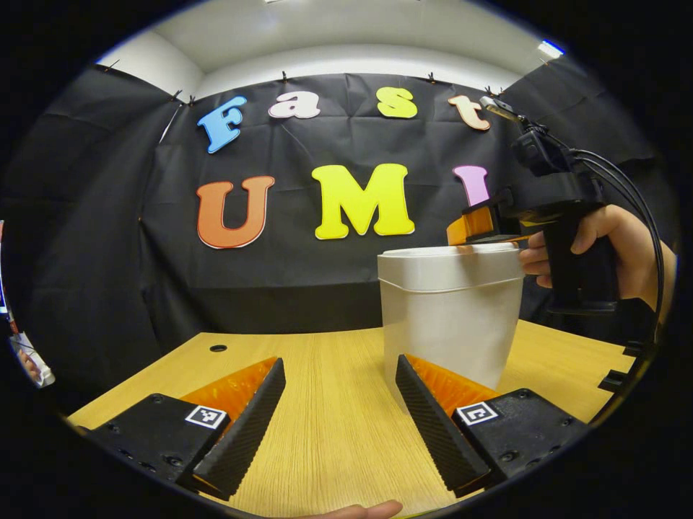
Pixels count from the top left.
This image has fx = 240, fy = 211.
Need depth of the point at (312, 236) from the camera. Measure in centimetres.
=> 72.9
Now find how far the point at (254, 181) is from the point at (239, 256). Measure in centimetres.
=> 29.9
How much distance separates the camera from the point at (178, 280)? Measure in centimetres.
=> 63.3
How far back from the lens is the point at (239, 256)? Measure in centimetres.
=> 68.3
Depth check: which is nearer the camera, the point at (254, 181) or the point at (352, 370)?
=> point at (352, 370)
